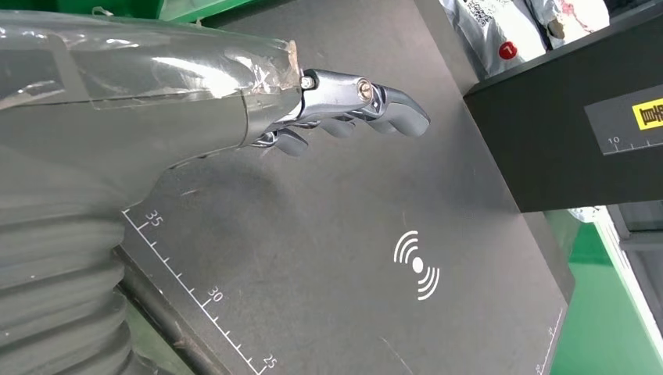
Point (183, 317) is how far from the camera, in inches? 5.9 inches
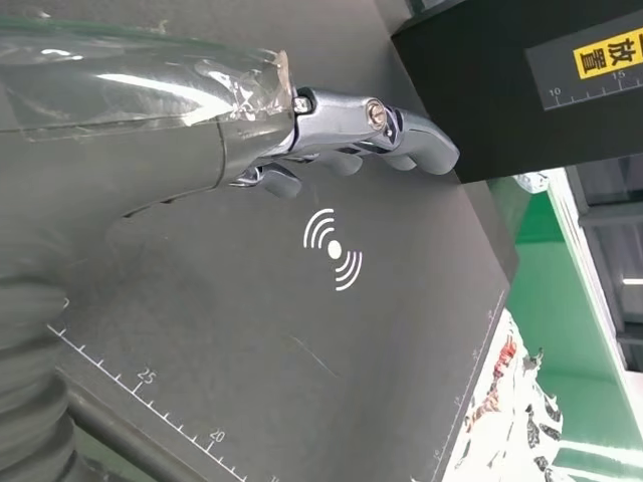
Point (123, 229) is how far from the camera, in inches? 7.0 inches
